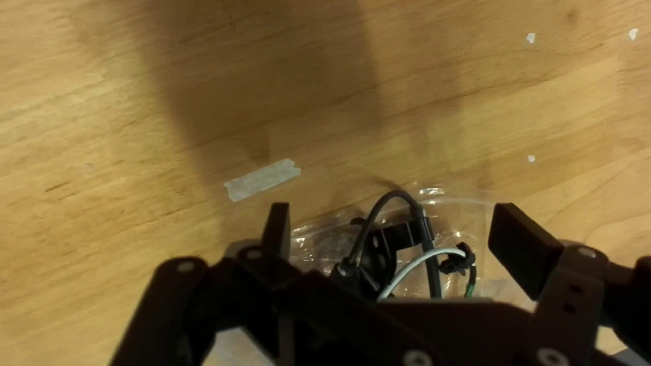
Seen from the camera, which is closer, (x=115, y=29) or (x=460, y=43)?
(x=115, y=29)

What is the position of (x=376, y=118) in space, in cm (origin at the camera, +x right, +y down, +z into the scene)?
(2.9, -3.9, 22.0)

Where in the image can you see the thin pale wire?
(422,256)

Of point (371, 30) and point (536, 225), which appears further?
point (371, 30)

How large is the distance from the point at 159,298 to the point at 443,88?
19.3 centimetres

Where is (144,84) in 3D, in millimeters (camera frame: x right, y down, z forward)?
(-90, -50, 186)

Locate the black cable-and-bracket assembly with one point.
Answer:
[386,254]

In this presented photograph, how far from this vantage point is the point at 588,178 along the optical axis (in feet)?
0.901

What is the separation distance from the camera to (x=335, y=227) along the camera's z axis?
0.771 ft

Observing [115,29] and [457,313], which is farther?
[115,29]

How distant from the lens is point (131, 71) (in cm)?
18.2

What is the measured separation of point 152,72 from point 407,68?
0.448ft

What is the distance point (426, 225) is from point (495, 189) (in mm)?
69

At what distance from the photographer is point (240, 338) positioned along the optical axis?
0.248 meters

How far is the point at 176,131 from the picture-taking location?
0.197 m

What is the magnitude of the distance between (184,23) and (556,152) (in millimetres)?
247

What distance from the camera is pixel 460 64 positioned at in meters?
0.221

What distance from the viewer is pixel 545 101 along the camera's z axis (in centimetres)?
24.3

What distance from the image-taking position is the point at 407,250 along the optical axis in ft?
0.772
